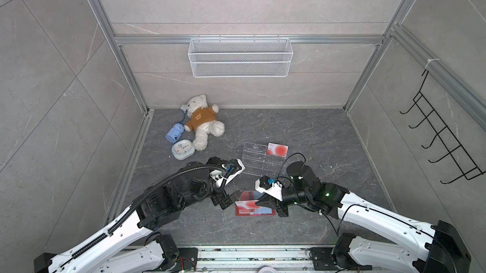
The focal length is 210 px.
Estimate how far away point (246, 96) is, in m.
1.214
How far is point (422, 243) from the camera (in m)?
0.422
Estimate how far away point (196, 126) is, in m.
1.066
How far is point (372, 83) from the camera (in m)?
1.070
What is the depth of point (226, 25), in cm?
90.1
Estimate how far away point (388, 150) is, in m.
0.974
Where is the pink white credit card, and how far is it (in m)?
(273, 149), 0.941 m
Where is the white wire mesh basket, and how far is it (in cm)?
(222, 60), 90.2 cm
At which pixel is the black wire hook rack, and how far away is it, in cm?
(431, 114), 73.9 cm
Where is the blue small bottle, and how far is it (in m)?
(173, 135), 1.046 m
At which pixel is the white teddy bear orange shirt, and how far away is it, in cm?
(202, 121), 106.1 cm
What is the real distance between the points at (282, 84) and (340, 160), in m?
0.483
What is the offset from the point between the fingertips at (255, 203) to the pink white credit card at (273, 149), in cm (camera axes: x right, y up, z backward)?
9.6, 16.1, -21.7
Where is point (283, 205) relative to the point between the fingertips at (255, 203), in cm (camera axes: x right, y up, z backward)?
8.1, 1.6, 6.3
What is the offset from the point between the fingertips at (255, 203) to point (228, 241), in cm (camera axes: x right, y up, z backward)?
-9.5, -16.8, -7.1
